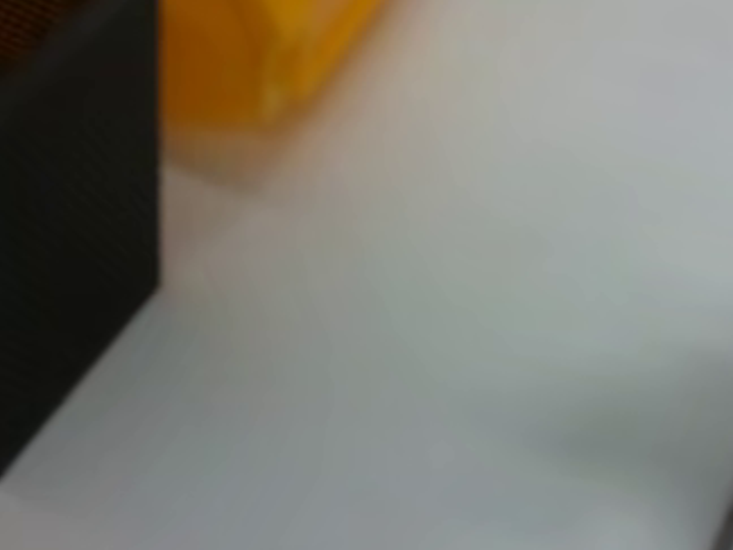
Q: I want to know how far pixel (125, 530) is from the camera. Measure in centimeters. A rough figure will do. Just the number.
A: 31
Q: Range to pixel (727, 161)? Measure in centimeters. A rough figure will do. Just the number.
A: 41
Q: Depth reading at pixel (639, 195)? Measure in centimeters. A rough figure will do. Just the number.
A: 39
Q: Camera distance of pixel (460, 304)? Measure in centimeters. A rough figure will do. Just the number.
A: 36
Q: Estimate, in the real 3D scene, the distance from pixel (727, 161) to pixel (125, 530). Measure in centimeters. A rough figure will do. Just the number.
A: 21
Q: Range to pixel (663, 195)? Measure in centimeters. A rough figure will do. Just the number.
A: 39
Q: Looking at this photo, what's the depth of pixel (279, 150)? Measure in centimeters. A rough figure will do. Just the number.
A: 39
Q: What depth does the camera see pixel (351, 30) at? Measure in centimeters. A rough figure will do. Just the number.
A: 39
